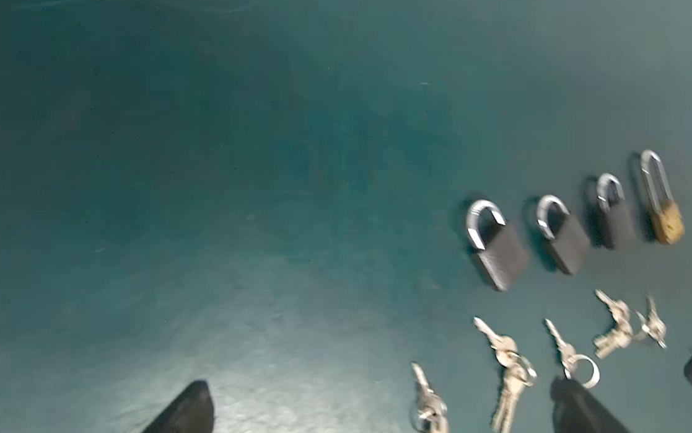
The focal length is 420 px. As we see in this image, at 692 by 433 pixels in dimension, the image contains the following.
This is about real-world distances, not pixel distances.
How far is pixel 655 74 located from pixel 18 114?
1.472 ft

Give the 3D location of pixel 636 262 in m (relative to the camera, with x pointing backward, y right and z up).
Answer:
(-0.329, 0.239, -0.035)

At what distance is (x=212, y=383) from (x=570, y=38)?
31.8cm

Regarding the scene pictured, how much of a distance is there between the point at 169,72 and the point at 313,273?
110 millimetres

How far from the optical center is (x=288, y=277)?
209 mm

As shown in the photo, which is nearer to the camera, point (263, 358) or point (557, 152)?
point (263, 358)

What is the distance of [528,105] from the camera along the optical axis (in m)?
0.277

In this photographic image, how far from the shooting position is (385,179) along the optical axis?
0.231 m

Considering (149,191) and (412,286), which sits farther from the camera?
(412,286)

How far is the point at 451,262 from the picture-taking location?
25.1 cm

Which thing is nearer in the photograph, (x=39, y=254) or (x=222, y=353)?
(x=39, y=254)

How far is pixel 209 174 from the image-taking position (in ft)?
0.635

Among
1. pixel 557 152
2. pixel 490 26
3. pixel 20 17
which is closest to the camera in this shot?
pixel 20 17

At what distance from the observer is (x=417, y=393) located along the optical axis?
24.1 centimetres

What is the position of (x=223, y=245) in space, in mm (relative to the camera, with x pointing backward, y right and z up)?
(-197, -55, -11)

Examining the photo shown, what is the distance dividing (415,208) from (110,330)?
0.153 meters

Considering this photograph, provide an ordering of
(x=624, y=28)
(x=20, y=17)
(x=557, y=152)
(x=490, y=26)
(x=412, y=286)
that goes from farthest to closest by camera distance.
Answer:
(x=624, y=28) → (x=557, y=152) → (x=490, y=26) → (x=412, y=286) → (x=20, y=17)

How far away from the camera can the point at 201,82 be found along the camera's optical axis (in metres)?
0.191

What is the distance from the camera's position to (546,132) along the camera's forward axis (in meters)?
0.286

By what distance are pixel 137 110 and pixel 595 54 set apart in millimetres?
325

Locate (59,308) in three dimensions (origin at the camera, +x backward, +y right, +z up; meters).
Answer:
(-0.174, -0.108, -0.032)

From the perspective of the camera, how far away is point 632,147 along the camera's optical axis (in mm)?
329

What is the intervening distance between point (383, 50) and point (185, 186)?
0.125 metres
